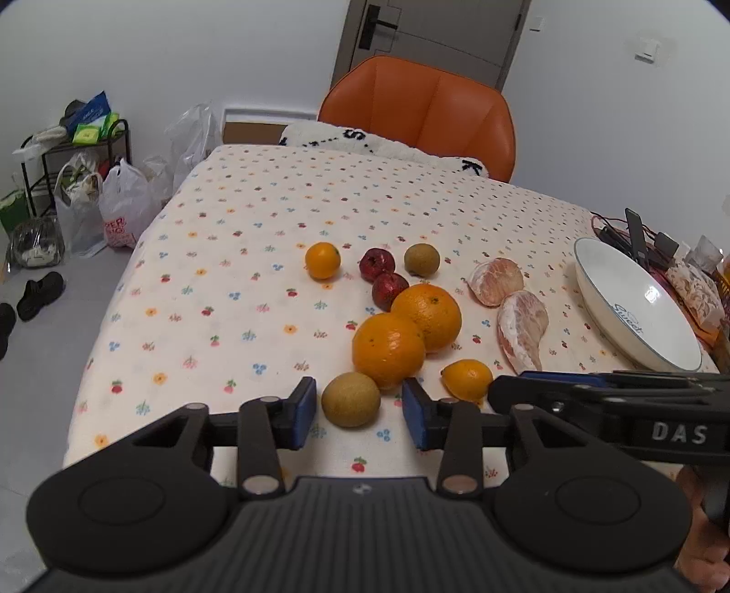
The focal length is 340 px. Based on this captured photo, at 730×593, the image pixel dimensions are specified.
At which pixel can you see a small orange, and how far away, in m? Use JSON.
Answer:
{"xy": [323, 260], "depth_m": 0.225}

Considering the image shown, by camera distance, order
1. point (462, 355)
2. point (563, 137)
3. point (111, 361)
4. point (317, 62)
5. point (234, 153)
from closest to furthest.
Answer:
point (111, 361) < point (462, 355) < point (234, 153) < point (563, 137) < point (317, 62)

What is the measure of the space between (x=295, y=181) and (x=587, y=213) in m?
0.591

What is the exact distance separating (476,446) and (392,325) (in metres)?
0.099

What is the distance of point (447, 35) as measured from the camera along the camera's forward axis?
1228 millimetres

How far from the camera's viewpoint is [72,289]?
40.35 inches

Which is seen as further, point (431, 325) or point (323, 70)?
point (323, 70)

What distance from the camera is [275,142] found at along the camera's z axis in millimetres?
1429

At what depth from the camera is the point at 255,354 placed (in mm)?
179

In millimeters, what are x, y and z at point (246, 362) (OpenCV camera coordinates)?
(-62, 31, 174)

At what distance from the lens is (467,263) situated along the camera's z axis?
295 mm

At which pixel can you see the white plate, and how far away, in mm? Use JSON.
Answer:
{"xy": [607, 278], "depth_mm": 333}

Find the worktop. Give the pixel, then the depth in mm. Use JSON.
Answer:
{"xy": [256, 219], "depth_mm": 276}

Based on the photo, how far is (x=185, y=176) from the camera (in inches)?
49.42

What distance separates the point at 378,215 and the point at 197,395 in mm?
240

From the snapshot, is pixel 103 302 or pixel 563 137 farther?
pixel 563 137

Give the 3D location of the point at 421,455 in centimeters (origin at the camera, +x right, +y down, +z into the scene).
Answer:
(3.0, 7.5, 15.7)

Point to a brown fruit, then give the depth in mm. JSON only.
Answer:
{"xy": [422, 259], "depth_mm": 254}

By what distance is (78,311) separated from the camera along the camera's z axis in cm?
96.6

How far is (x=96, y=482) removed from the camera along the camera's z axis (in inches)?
1.84

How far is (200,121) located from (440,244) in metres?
1.330
